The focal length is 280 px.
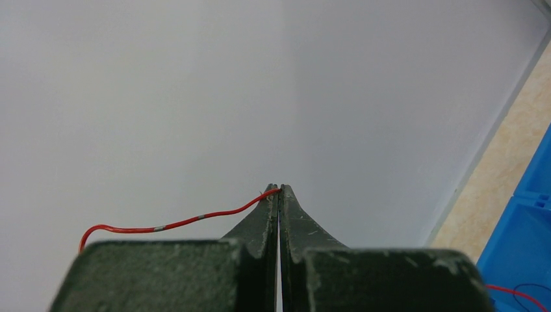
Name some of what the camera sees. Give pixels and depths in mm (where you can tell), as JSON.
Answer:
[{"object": "red wire", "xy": [195, 218]}, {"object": "back wall", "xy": [195, 97], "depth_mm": 504}]

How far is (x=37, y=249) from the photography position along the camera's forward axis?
0.462 m

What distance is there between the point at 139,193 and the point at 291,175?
280 mm

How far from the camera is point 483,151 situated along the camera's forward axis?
624 mm

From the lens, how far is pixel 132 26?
0.470m

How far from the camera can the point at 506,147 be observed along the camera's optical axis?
57.8 centimetres

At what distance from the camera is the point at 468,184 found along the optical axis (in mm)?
607

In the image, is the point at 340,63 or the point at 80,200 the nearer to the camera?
the point at 80,200

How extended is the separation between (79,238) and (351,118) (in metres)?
0.546

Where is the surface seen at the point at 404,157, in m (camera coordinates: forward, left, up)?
(0.610, -0.271, -0.003)

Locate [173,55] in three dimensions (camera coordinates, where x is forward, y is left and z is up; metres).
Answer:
(0.489, 0.188, 0.176)

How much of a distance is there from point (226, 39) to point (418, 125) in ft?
1.440

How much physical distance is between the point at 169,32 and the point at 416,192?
59.4cm

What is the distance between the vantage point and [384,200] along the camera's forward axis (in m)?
0.608

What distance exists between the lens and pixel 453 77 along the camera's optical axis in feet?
2.041

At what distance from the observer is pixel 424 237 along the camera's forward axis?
24.89 inches
